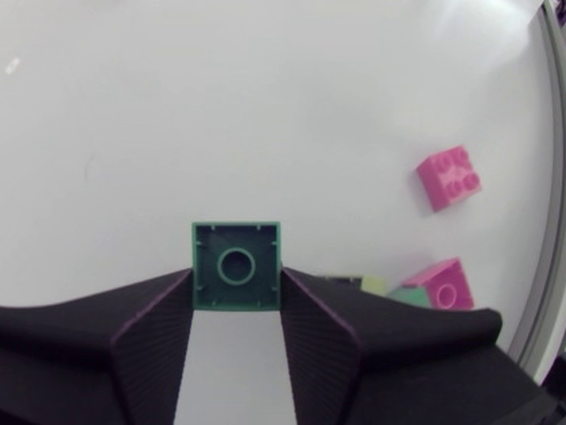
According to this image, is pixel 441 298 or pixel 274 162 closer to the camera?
pixel 441 298

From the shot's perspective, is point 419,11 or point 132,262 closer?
point 132,262

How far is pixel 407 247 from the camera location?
171 millimetres

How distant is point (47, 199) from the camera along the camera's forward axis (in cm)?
16.4

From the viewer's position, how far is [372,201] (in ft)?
0.58

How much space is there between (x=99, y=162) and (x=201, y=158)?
7.1 cm

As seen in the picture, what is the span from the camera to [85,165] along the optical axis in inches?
6.74

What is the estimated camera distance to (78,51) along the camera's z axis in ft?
0.65

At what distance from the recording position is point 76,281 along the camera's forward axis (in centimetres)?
15.3

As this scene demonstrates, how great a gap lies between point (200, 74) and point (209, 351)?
178 mm

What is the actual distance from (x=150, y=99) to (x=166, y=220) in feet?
0.29

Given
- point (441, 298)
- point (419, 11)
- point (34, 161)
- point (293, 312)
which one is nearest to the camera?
point (293, 312)

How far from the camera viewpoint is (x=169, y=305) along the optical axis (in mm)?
71

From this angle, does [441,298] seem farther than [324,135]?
No

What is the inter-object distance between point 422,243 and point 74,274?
0.21 metres

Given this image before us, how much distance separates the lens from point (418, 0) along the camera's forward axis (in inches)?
9.09

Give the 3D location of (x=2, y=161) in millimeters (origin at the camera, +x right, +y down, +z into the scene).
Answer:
(-226, -39, 168)

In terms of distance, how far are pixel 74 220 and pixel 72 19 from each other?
222 millimetres

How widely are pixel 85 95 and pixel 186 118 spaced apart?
0.301ft

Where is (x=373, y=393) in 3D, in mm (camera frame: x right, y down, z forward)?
(15, 27, 39)

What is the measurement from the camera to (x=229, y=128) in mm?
182

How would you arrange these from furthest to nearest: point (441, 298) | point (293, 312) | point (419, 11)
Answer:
1. point (419, 11)
2. point (441, 298)
3. point (293, 312)

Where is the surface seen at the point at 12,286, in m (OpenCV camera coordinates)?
(-0.184, 0.057, 0.146)
